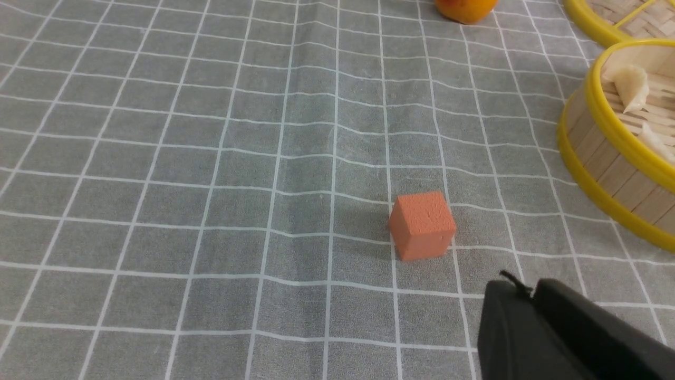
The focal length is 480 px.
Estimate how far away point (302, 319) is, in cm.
32.0
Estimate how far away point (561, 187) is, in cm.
42.2
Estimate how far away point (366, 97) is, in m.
0.467
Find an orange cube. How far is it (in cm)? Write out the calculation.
Pixel: (423, 227)
Edge pixels: (389, 230), (454, 221)
Size in pixels = sqrt((454 - 389)**2 + (230 - 221)**2) = 66 px
Real size ~ 5.0 cm
Depth = focal length * real size / size in pixels = 480 * 5.0 / 66 = 36.4 cm
